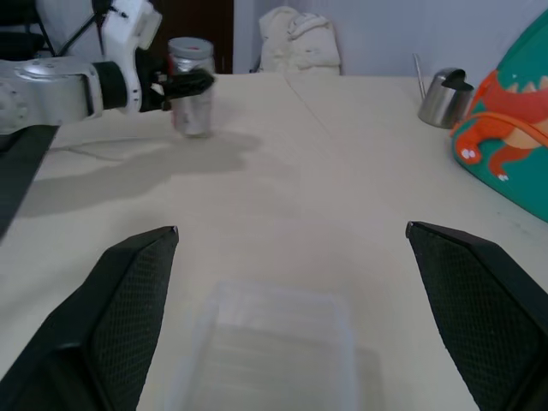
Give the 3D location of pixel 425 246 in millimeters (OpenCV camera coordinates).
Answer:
(45, 12, 94)

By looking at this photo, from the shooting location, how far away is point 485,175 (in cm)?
46.2

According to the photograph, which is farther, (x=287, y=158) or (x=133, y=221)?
(x=287, y=158)

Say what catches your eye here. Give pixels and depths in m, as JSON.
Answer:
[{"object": "jar", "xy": [195, 113], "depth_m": 0.440}]

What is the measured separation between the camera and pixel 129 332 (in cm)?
6.8

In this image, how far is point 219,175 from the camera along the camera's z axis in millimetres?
421

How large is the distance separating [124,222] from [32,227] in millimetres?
82

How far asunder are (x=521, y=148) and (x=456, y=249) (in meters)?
0.451

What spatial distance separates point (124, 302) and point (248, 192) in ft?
1.101

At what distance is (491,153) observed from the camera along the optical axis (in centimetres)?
45.5

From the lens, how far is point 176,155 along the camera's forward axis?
17.49 inches

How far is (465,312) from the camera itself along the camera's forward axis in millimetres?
75

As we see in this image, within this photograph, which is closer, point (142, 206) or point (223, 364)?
point (223, 364)

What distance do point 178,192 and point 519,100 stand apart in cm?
45.4

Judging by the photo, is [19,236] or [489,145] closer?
[19,236]

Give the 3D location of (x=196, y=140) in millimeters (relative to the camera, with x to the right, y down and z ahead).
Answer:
(-99, -87, 479)

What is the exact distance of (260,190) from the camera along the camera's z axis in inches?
15.94

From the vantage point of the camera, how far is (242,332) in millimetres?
256
